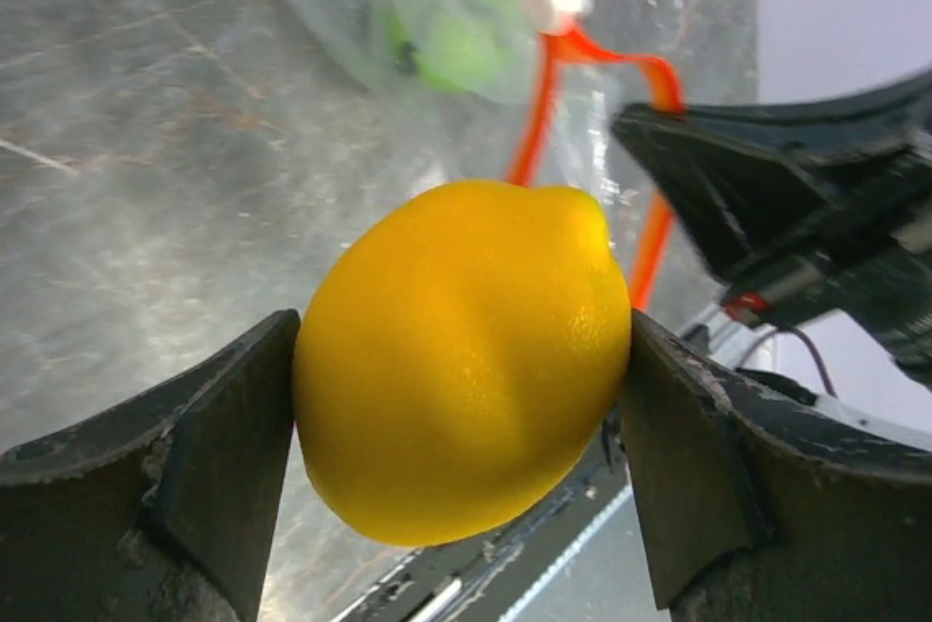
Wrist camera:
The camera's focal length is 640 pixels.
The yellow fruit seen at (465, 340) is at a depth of 11.1 cm.
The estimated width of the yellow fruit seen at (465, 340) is 6.4 cm.
